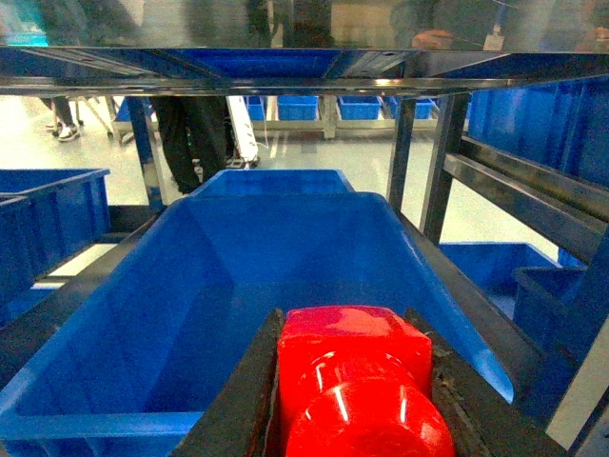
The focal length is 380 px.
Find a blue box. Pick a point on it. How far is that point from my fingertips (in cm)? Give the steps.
Where the fingertips would meet: at (343, 324), depth ≈ 10.1 cm
Blue box: at (226, 183), depth ≈ 105.7 cm
Ahead = object depth − fingertip depth = 105.7 − 10.1 = 95.6 cm
Right of the fingertips ≈ -23.7 cm
Down from the fingertips ≈ -17.3 cm
Distance = √(ahead² + right² + down²) = √(95.6² + (-23.7)² + (-17.3)²) = 100.0 cm
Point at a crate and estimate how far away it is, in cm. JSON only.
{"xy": [121, 383], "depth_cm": 36.4}
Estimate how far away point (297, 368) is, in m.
0.075
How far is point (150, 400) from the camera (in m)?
0.426
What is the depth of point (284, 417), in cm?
7.6
